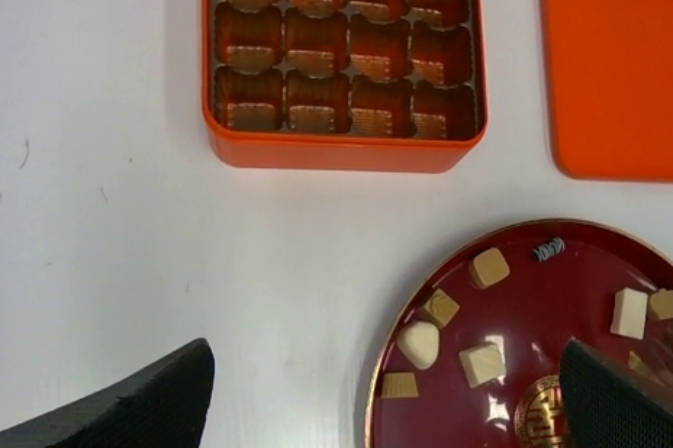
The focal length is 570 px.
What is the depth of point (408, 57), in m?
0.408
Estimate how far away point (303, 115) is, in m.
0.402
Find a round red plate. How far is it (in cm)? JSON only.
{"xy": [441, 432], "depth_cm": 40.3}
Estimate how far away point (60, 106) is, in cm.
37.2
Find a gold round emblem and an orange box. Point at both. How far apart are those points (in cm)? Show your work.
Gold round emblem: at (544, 440), depth ≈ 42.0 cm
Orange box: at (344, 63), depth ≈ 40.8 cm
Difference in the image plane ≈ 31.1 cm
Depth difference = 42.0 − 40.8 = 1.2 cm
Total distance = √(difference in the image plane² + depth difference²) = √(31.1² + 1.2²) = 31.1 cm
